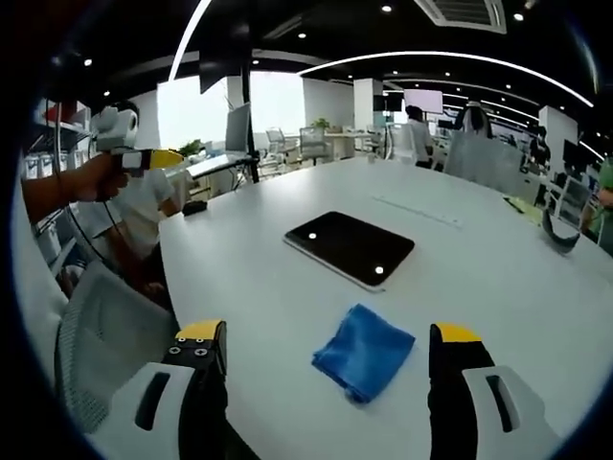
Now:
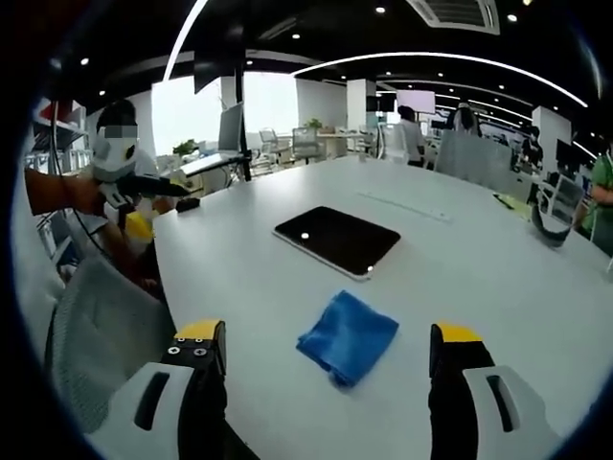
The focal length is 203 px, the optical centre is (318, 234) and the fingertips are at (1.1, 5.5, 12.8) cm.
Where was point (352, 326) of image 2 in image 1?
[368, 342]
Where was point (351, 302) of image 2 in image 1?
[368, 316]
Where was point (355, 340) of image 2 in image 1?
[372, 356]
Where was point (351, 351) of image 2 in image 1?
[368, 367]
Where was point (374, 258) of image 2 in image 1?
[389, 267]
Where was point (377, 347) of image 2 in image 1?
[393, 362]
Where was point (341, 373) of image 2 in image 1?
[358, 390]
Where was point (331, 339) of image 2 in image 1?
[347, 355]
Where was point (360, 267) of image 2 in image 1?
[374, 277]
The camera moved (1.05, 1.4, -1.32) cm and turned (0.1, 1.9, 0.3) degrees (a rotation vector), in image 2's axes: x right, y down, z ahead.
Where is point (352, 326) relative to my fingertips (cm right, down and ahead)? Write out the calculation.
Same point in image 1: (368, 342)
Lens distortion: too large to triangulate
Depth by eye: about 20.8 cm
Right of the camera: about 3.8 cm
Down from the camera: about 10.3 cm
Offset = (right, down, depth) - fingertips = (3.8, 10.3, 20.8) - (1.1, 5.5, 12.8) = (2.7, 4.8, 8.0) cm
Would the fingertips close on that exact spot? no
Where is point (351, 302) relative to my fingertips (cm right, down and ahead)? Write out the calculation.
Same point in image 1: (368, 316)
Lens distortion: too large to triangulate
Depth by eye: about 23.7 cm
Right of the camera: about 4.2 cm
Down from the camera: about 8.3 cm
Offset = (right, down, depth) - fingertips = (4.2, 8.3, 23.7) - (1.1, 5.5, 12.8) = (3.1, 2.8, 10.9) cm
Would the fingertips close on that exact spot? no
